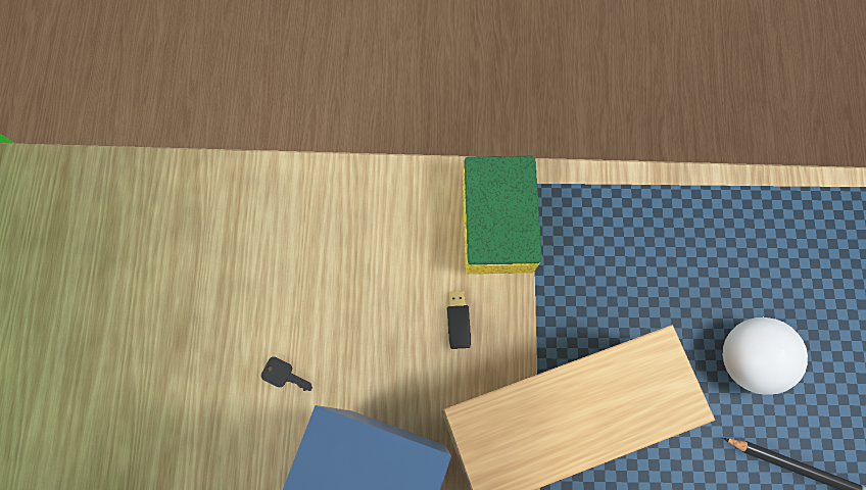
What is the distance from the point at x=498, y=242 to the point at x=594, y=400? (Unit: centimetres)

14

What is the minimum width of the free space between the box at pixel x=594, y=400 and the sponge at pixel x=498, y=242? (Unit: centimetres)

8

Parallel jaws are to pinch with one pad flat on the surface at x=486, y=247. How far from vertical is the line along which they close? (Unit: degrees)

0

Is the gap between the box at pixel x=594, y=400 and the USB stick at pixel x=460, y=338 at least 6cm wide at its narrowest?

No.

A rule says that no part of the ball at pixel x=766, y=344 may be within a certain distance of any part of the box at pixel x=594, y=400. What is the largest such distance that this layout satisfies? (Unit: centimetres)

5

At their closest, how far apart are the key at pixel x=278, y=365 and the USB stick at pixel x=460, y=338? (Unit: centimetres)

11

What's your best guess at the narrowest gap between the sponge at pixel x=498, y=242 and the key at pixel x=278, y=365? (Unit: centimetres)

15

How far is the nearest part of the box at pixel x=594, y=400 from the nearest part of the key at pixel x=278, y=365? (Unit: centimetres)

10

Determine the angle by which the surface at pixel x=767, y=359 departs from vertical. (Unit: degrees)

66

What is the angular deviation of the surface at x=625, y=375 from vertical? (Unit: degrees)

90

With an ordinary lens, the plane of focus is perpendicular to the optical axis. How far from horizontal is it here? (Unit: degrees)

14

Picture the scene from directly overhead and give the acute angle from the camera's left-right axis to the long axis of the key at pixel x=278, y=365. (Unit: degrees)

26

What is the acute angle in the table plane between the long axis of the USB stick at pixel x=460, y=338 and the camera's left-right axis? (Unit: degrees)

87

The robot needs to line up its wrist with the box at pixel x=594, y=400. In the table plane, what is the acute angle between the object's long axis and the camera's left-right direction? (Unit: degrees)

20

